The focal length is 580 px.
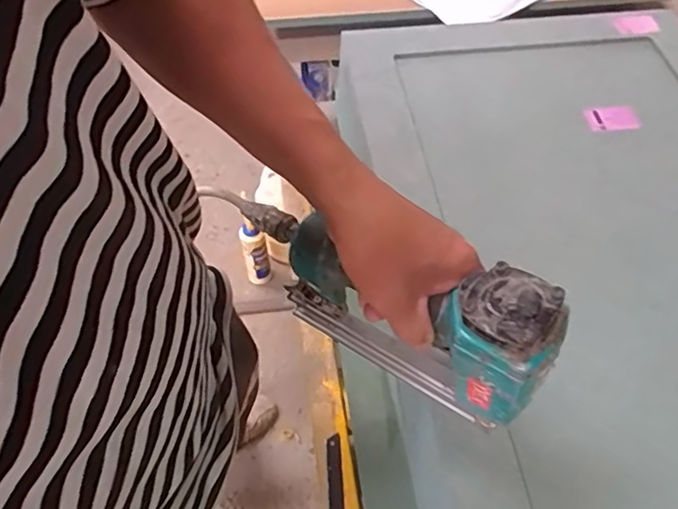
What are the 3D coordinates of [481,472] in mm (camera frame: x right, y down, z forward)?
(114, 175, 450)

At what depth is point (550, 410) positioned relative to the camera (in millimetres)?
483

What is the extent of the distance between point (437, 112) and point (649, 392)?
1.360 feet

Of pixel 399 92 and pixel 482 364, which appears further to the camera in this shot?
pixel 399 92

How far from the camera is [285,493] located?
3.863 feet

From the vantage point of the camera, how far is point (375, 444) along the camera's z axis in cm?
63.0

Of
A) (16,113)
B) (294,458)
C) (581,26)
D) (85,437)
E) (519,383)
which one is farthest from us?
(294,458)

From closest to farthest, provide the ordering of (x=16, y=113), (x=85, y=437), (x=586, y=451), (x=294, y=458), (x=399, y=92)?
(x=16, y=113), (x=85, y=437), (x=586, y=451), (x=399, y=92), (x=294, y=458)

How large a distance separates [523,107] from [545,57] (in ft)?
0.336

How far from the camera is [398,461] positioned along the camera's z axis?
2.000 feet

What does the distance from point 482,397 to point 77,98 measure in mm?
287

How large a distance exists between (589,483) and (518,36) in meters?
0.616

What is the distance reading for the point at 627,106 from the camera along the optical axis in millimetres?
738

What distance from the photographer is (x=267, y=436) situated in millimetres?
1246

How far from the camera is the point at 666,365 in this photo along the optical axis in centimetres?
51.4

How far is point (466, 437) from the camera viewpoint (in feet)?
1.539

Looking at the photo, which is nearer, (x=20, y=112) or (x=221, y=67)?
(x=20, y=112)

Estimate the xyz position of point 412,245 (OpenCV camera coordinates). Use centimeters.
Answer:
(4.5, -0.5, 35.7)

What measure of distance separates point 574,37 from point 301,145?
0.632 metres

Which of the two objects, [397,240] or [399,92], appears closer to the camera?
[397,240]

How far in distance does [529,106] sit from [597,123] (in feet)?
0.273

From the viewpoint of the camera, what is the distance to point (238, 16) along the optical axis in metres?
0.344

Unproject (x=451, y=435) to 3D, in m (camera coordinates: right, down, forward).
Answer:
(0.094, 0.151, 0.470)
